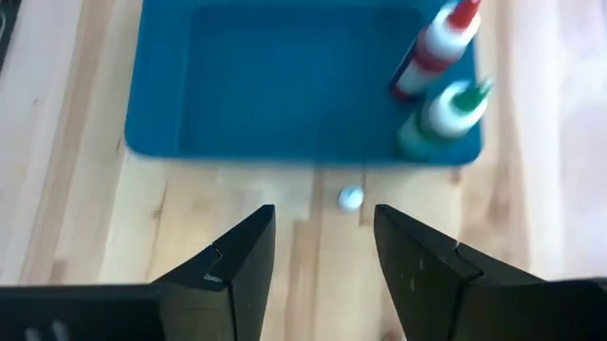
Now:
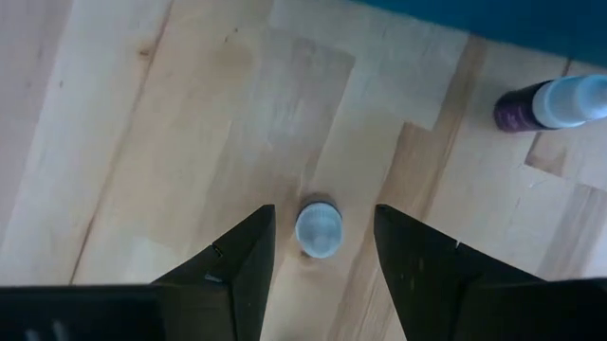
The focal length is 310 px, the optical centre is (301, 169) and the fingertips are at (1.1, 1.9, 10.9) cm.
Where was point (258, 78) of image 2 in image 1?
[216, 214]
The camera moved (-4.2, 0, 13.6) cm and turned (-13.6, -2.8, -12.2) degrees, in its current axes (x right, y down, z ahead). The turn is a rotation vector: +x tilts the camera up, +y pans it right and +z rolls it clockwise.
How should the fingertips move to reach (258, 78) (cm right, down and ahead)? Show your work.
In image 1: (216, 214)
Lens distortion: small
Without the rotation = (216, 214) rotated by (13.6, 2.8, 12.2) degrees = (232, 123)
Parallax in y = 123 - 78 = 45 px
Pixels from centre = 123 - 169 = -46 px
Depth = (focal length · move down - pixels from centre · move ahead) / parallax = (310 · 0 - (-46) · 13.6) / 45 = (0 - (-625.6)) / 45 = 625.6 / 45 = 13.9 cm
Right of the camera = (x - centre x) · depth / focal length = (258 - 301) · 13.9 / 310 = -1.9 cm
Down from the camera = (y - centre y) · depth / focal length = (78 - 169) · 13.9 / 310 = -4.1 cm
From the fingertips = (right, down, depth) - fingertips = (-1.9, -4.1, 13.9) - (1.1, 1.9, 10.9) = (-3.0, -6.0, 3.0) cm
Between the fingers? no
